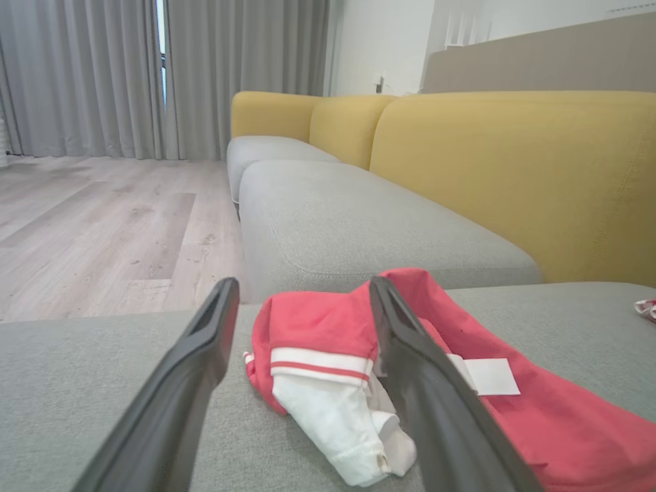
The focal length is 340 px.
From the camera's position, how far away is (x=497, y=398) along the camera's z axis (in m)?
0.23

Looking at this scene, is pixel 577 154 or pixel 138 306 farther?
pixel 138 306

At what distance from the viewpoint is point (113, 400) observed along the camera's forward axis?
22.4 centimetres

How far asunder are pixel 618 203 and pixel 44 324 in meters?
0.91

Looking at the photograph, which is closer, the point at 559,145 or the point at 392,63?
the point at 559,145

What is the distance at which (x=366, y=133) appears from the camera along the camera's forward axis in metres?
1.64

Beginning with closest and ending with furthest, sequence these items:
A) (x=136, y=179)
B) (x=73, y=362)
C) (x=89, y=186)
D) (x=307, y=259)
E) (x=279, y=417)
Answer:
(x=279, y=417), (x=73, y=362), (x=307, y=259), (x=89, y=186), (x=136, y=179)

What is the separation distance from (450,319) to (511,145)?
29.87 inches

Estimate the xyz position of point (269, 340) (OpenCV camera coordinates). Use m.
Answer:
(-0.044, 0.072, 0.247)

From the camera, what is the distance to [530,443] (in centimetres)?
20.6

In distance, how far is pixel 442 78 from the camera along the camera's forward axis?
1630 mm

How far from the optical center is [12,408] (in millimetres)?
207

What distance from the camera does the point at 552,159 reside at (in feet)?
2.47

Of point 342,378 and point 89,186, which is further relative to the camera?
point 89,186

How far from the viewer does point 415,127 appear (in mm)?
1279

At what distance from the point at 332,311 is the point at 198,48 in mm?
3458

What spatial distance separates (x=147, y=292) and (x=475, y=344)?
1022 mm

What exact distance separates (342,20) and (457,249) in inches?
113.37

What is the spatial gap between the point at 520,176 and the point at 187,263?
3.570 feet

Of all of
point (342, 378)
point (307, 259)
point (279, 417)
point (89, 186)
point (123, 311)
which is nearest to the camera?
point (342, 378)

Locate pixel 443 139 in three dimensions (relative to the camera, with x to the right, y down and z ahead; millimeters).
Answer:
(368, -340, 1116)

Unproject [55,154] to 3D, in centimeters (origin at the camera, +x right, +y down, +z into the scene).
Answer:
(-247.0, -84.3, 283.9)

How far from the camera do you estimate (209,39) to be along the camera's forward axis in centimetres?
295.0
